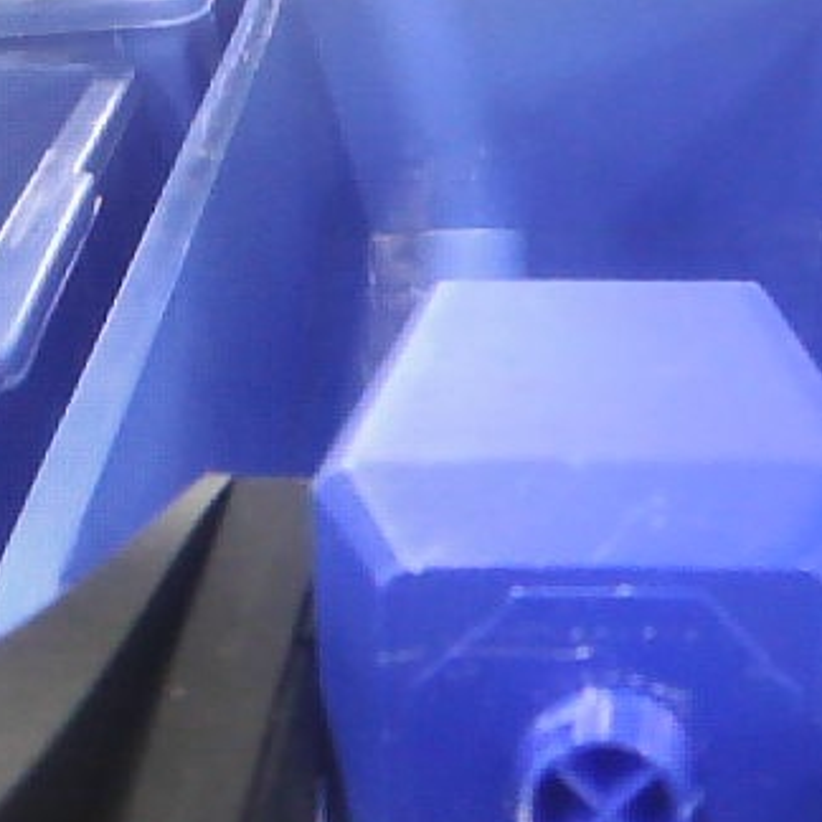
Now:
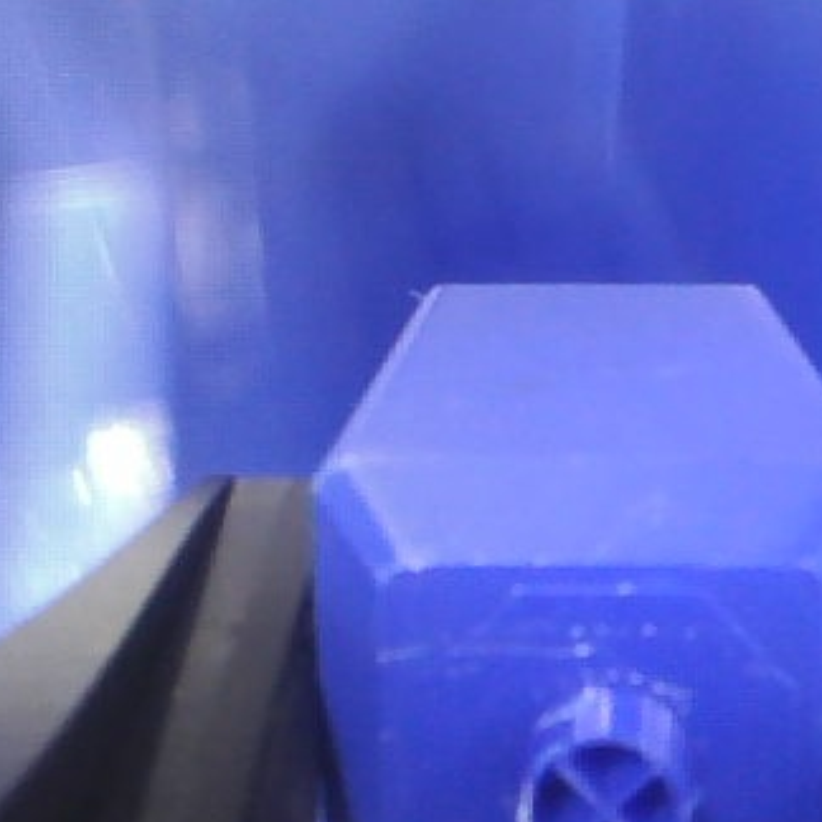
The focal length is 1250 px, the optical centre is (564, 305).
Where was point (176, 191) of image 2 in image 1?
[528, 233]
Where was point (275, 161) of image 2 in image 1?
[592, 223]
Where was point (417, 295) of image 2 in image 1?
hidden
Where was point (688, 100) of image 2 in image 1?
out of view
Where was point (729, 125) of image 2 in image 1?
out of view
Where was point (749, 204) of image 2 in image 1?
out of view
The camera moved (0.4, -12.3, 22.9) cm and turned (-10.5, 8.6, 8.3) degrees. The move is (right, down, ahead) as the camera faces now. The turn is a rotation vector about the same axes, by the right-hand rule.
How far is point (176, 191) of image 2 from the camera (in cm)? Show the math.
Same point in image 1: (528, 233)
Lens distortion: small
With the camera's turn undone = (528, 233) rotated by (10.5, -8.6, -8.3) degrees = (307, 16)
Shift in y = 16 - 191 = -175 px
Pixels from centre = 16 - 305 = -289 px
Depth = (focal length · move down - pixels from centre · move ahead) / shift = (1250 · (-12.3) - (-289) · 22.9) / (-175) = (-15375 - (-6618.1)) / (-175) = -8756.9 / (-175) = 50.0 cm
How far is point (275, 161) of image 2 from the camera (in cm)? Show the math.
Same point in image 1: (592, 223)
Lens distortion: small
With the camera's turn undone = (592, 223) rotated by (10.5, -8.6, -8.3) degrees = (372, -3)
Shift in y = -3 - 161 = -164 px
Pixels from centre = -3 - 305 = -308 px
Depth = (focal length · move down - pixels from centre · move ahead) / shift = (1250 · (-12.3) - (-308) · 22.9) / (-164) = (-15375 - (-7053.2)) / (-164) = -8321.8 / (-164) = 50.7 cm
